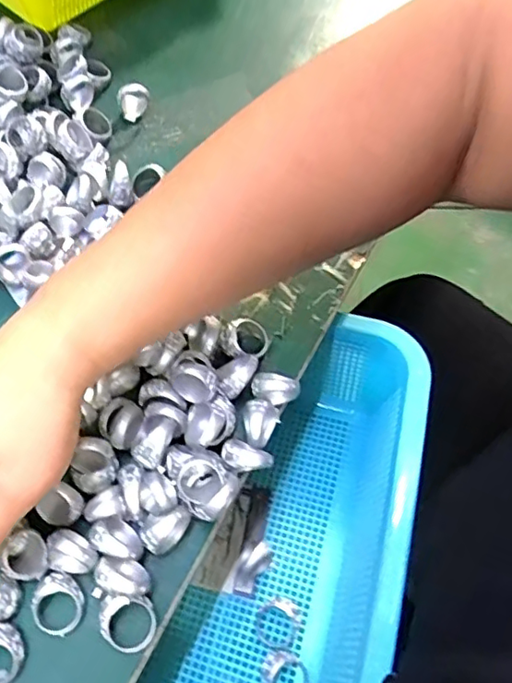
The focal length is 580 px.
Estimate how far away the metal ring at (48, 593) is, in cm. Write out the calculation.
Edge pixels: (58, 573), (58, 637)
Actual size ≈ 2.9 cm
Apparent size = 637 - 573 = 64 px
Depth = focal length · actual size / apparent size = 580 · 2.9 / 64 = 26.3 cm
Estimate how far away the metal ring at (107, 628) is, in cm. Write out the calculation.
Edge pixels: (127, 596), (127, 654)
Actual size ≈ 2.6 cm
Apparent size = 654 - 596 = 58 px
Depth = focal length · actual size / apparent size = 580 · 2.6 / 58 = 26.0 cm
